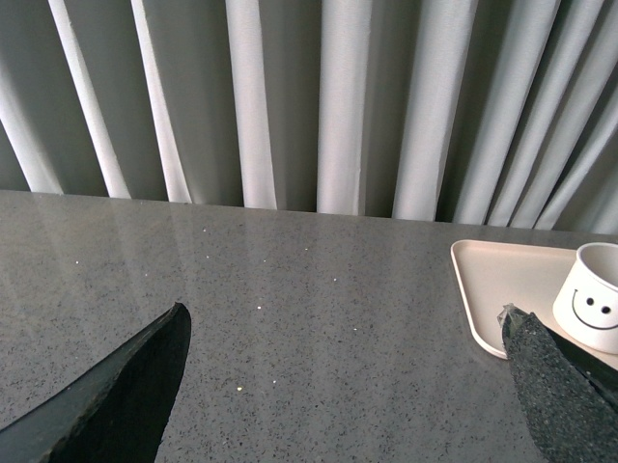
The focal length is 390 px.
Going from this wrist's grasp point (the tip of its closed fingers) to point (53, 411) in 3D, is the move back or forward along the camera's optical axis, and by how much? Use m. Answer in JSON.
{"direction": "back", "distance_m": 0.039}

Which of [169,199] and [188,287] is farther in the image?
[169,199]

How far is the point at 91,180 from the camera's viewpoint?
0.74m

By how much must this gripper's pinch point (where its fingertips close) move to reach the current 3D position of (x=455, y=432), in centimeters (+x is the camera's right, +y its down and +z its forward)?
(11.8, 14.8, 22.9)

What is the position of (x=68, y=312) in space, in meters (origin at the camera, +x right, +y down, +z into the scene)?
(-0.284, 0.089, 0.451)

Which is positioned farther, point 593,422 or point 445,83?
point 445,83

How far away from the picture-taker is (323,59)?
535mm

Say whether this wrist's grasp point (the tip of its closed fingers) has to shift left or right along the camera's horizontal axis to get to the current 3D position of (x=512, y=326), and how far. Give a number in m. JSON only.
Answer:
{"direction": "right", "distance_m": 0.042}

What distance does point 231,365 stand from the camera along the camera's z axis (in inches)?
15.21

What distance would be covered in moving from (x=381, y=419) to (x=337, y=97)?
420 mm

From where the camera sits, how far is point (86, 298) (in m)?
0.47

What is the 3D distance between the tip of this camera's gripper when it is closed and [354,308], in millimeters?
371

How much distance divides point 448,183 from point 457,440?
43.4 cm

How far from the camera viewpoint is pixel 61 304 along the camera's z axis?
0.46m

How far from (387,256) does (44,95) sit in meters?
0.62

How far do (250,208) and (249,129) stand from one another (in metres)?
0.14

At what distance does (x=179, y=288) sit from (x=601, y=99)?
62.1 cm

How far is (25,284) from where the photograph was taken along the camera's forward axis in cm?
49.5

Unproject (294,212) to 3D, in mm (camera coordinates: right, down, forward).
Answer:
(-25, -43, 671)

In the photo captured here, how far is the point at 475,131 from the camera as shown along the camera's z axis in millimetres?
583

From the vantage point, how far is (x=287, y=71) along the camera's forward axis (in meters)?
0.56

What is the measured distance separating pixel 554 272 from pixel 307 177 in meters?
0.41

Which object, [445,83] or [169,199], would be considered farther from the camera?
[169,199]

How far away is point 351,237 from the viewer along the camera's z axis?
604 millimetres

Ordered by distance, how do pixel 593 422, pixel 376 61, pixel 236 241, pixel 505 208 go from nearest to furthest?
pixel 593 422 < pixel 376 61 < pixel 236 241 < pixel 505 208

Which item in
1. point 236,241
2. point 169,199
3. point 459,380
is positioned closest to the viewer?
point 459,380

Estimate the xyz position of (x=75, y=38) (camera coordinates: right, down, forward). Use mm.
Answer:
(-325, -279, 534)
